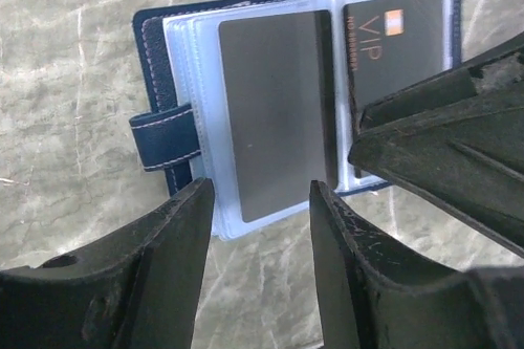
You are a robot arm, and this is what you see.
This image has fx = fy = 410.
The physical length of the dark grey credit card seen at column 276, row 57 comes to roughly 8.5 centimeters.
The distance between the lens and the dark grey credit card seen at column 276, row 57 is 16.9 centimeters.
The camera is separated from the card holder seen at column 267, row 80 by 17.0 centimeters.
